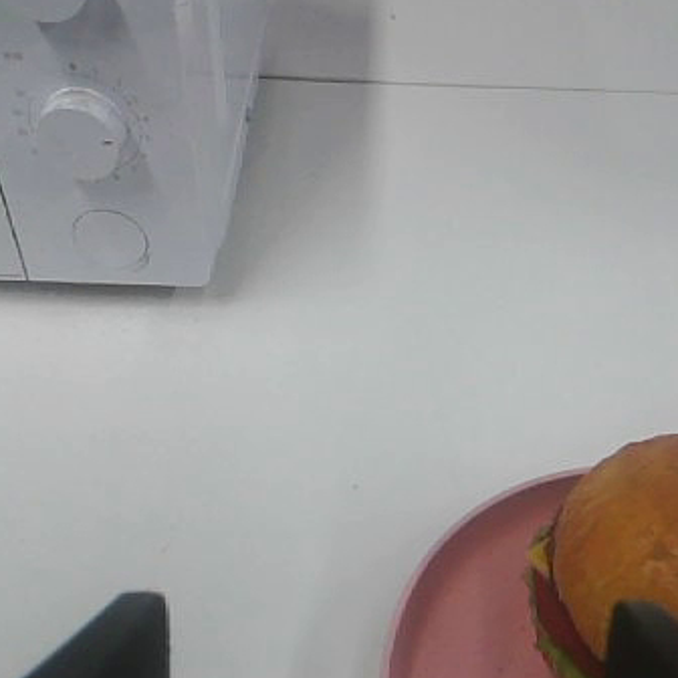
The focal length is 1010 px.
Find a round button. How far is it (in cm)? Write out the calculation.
Position in the image: (109, 239)
Edges: (75, 240), (146, 240)
Span in pixels = 146 - 75 = 71 px
Actual span: about 3.4 cm
Depth = focal length * actual span / span in pixels = 1010 * 3.4 / 71 = 48.4 cm
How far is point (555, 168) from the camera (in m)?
0.603
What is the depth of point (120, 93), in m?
0.432
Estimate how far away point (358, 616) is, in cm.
38.7
